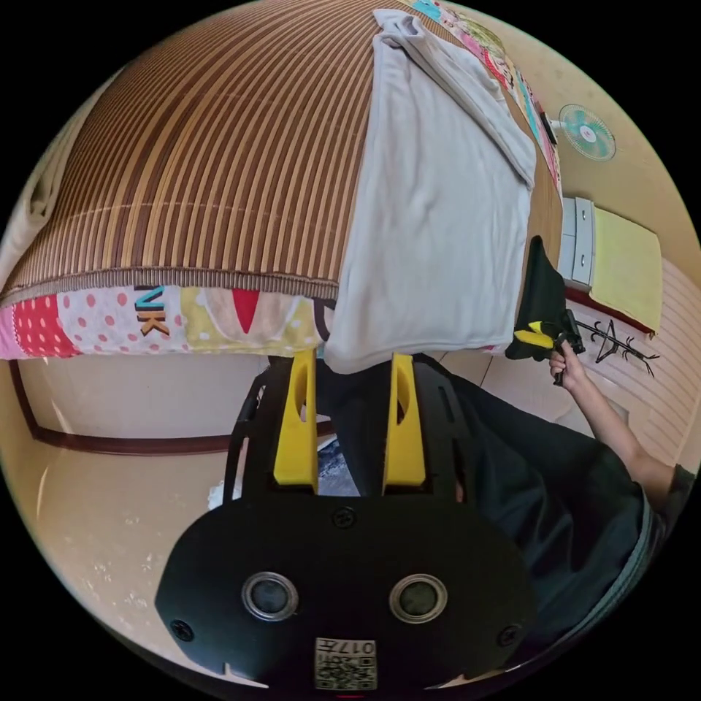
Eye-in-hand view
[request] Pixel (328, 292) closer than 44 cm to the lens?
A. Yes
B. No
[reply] A
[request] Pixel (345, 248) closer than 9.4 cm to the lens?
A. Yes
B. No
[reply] B
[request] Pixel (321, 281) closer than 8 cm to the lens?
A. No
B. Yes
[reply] A
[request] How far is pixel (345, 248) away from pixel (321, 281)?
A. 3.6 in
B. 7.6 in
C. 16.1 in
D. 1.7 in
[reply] D
